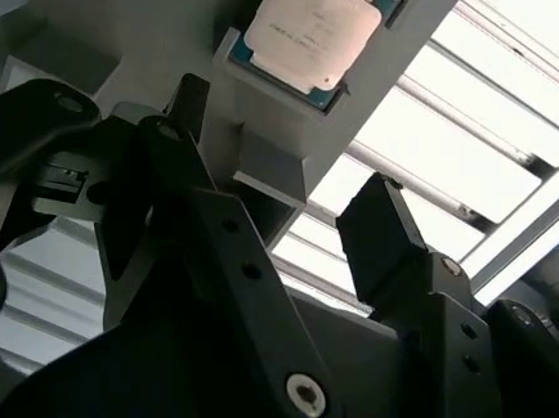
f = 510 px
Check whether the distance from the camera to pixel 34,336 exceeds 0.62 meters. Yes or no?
No.

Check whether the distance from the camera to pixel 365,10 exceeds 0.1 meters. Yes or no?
Yes.

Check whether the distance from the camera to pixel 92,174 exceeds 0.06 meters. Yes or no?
Yes.

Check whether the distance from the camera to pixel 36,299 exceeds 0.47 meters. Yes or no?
No.

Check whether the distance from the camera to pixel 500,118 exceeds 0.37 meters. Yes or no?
No.

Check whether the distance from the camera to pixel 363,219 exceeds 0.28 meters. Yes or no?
No.

